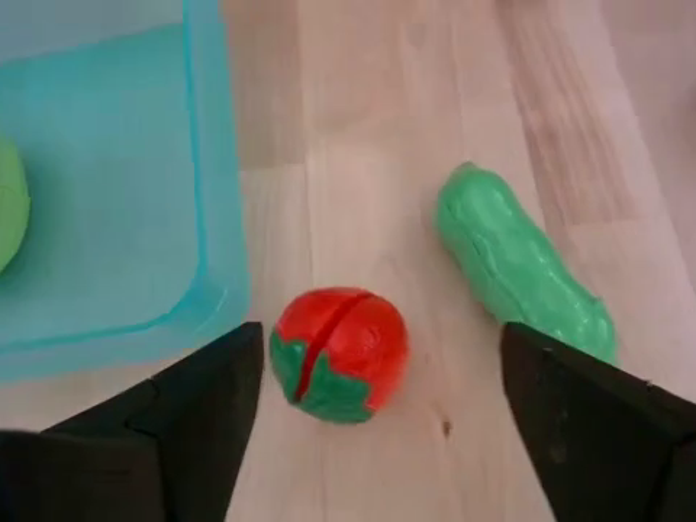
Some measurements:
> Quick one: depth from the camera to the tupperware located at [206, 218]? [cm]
19.9 cm
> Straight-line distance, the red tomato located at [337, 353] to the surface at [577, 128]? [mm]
142 mm
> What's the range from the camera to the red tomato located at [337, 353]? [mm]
138 mm
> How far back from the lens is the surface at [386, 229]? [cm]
18.9 cm
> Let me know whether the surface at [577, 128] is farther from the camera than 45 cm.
no
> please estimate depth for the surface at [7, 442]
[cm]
3.6 cm
